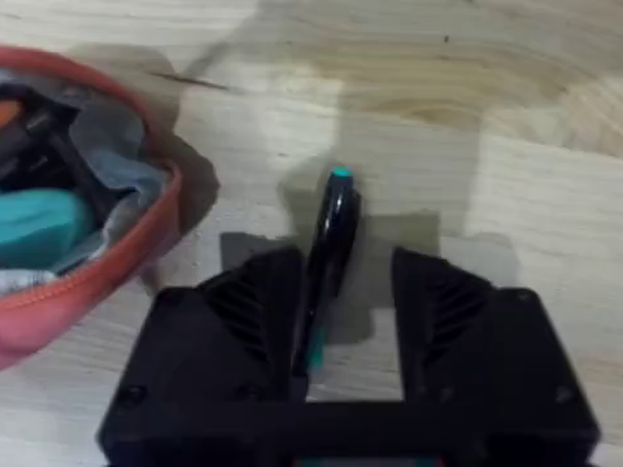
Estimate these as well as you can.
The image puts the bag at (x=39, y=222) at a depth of 17 cm.
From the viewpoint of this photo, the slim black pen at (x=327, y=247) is 20 cm away.
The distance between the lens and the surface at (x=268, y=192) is 20 cm.
